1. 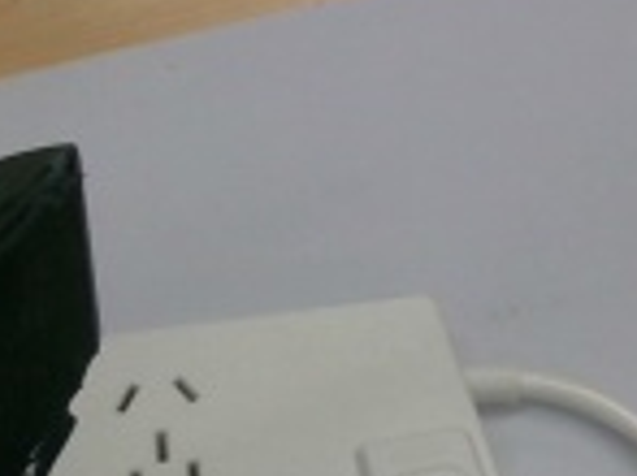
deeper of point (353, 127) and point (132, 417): point (353, 127)
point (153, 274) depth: 29.4 cm
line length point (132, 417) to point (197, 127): 13.5 cm
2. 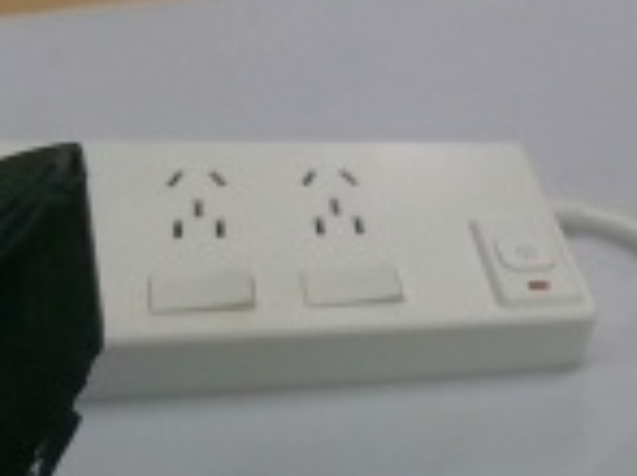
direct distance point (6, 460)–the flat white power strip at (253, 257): 21.1 cm
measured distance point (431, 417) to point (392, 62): 18.8 cm
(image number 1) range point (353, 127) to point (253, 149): 3.8 cm
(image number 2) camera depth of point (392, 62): 42.0 cm
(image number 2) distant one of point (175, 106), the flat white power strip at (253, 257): point (175, 106)
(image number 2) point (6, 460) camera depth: 8.0 cm
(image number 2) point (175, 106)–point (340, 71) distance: 7.5 cm
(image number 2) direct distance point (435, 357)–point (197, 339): 7.2 cm
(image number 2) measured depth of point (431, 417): 28.7 cm
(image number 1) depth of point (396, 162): 33.7 cm
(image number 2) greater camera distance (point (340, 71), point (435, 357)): point (340, 71)
